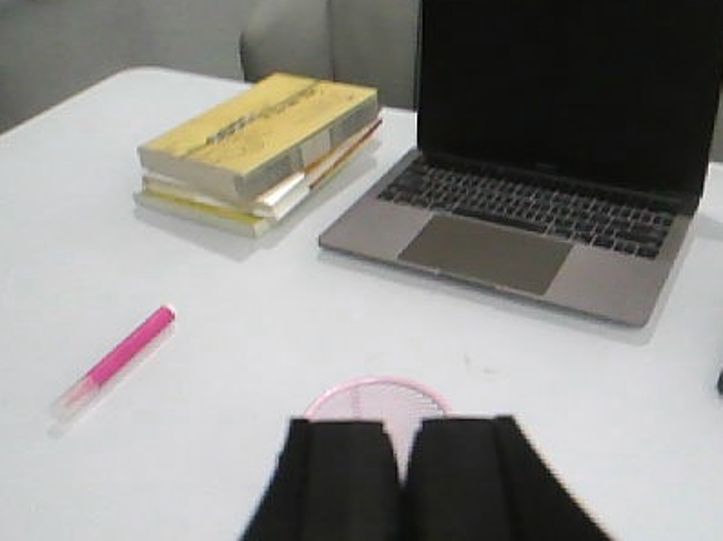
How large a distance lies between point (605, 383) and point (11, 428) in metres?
0.433

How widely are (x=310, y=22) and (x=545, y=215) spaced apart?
2.071ft

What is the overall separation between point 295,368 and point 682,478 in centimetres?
28.8

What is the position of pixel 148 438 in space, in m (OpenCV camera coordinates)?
(-0.151, 0.119, 0.648)

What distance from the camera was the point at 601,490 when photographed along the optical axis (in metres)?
0.579

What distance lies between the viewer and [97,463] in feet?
2.072

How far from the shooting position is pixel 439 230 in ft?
2.695

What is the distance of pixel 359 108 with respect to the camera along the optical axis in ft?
3.051

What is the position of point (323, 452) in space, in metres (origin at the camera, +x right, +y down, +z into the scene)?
(-0.004, 0.021, 0.107)

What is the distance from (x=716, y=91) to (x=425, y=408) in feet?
1.472

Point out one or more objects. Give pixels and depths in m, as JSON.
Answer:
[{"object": "pink holder", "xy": [376, 407], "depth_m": 0.540}]

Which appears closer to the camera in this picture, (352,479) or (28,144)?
(352,479)

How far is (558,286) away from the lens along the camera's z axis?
0.738 metres

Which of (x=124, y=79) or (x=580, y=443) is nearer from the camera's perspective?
(x=580, y=443)

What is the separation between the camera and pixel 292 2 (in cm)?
130.0

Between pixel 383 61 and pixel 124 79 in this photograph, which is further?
pixel 383 61

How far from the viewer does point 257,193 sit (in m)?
0.839

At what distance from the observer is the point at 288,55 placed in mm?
1317
